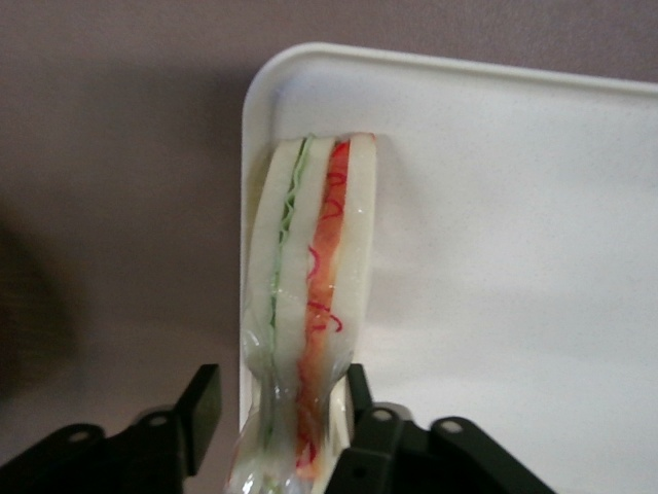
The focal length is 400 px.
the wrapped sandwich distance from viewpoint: 15 centimeters
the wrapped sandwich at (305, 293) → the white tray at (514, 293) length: 12 centimeters
